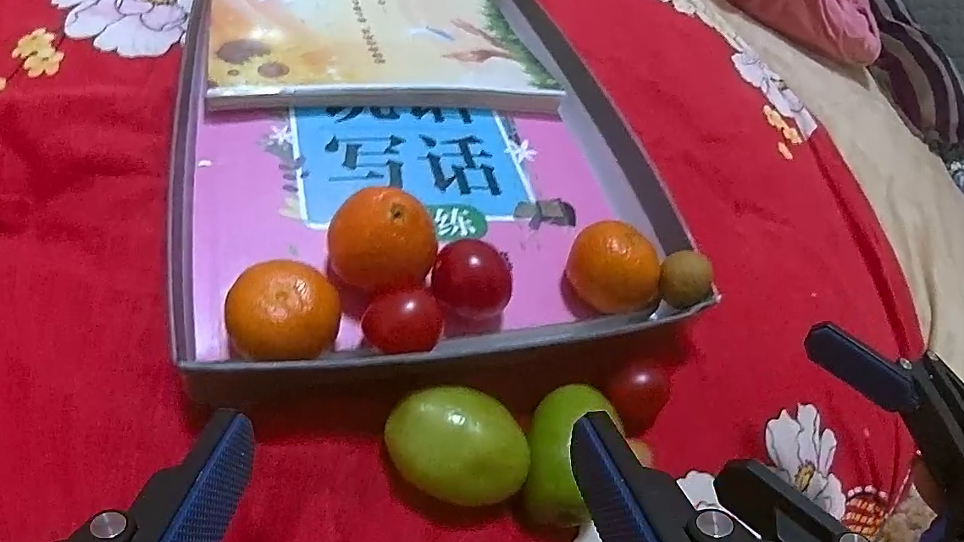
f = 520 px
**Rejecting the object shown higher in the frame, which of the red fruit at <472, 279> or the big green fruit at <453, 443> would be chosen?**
The big green fruit

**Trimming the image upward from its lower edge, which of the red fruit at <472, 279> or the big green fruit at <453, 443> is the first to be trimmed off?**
The big green fruit

